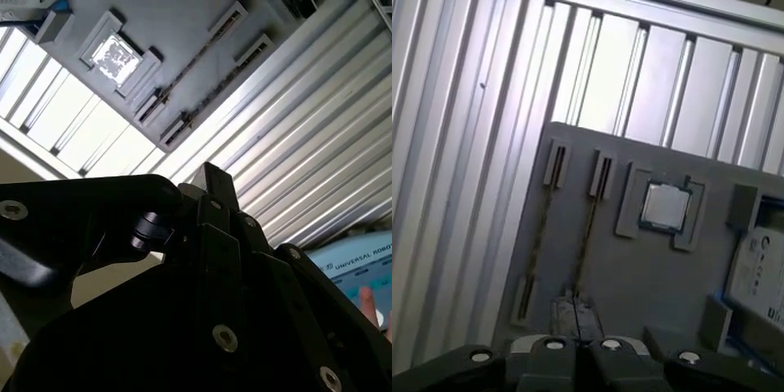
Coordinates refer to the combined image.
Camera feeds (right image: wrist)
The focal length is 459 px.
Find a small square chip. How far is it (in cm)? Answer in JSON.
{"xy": [668, 207], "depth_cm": 35.5}
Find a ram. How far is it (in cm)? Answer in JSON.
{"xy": [585, 234], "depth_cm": 36.2}
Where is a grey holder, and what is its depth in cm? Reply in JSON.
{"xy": [626, 286], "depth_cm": 36.6}
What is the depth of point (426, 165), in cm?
36.9
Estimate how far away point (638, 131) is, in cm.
36.9
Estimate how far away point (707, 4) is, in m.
0.367
